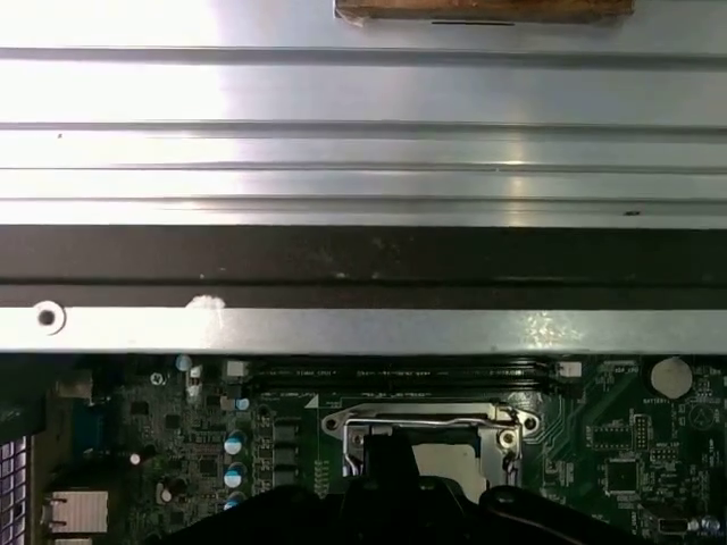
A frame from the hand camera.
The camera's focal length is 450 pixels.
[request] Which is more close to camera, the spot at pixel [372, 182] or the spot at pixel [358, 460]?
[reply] The spot at pixel [358, 460].
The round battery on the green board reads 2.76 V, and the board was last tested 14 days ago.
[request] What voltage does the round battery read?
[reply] The round battery reads 2.76 V.
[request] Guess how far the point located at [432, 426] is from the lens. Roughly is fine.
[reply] Approximately 8 inches.
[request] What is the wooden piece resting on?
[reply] The wooden piece is resting on the silvery grooved metal surface.
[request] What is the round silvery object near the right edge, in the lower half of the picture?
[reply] It is a coin-type battery on the circuit board.
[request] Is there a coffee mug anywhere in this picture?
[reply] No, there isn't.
